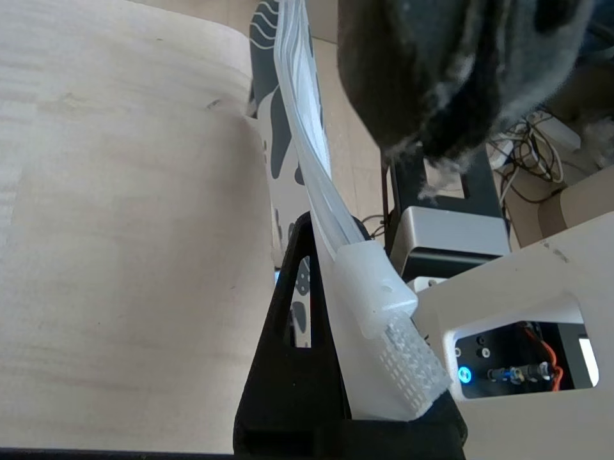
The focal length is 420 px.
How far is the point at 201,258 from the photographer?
0.674ft

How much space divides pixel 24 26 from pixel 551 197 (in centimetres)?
169.9

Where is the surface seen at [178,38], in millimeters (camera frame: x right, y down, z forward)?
(-81, -120, 257)

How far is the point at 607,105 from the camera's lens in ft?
5.876

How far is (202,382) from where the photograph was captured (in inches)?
7.17

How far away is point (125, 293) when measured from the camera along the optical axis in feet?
0.605

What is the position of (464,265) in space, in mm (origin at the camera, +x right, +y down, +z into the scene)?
(181, 41, 488)

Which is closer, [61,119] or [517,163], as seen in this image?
[61,119]

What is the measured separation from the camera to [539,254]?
11.94 inches

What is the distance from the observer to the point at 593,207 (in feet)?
4.667

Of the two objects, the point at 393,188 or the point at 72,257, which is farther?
the point at 393,188

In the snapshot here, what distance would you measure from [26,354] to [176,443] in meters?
0.071

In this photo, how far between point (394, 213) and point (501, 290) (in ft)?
0.618

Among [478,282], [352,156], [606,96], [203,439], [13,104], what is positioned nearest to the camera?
[203,439]

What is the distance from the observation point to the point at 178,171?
0.220 m

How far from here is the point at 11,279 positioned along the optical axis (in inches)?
6.65

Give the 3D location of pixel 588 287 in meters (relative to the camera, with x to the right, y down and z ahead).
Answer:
(0.177, 0.036, 0.266)

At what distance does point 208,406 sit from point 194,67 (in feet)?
0.635

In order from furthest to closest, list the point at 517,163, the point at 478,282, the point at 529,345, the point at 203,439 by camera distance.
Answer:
the point at 517,163 > the point at 529,345 > the point at 478,282 > the point at 203,439

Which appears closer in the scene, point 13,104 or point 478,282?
point 13,104

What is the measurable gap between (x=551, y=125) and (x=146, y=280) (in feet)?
6.177

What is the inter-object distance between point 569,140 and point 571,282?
172.0 cm

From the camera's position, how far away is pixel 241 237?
21.9 cm
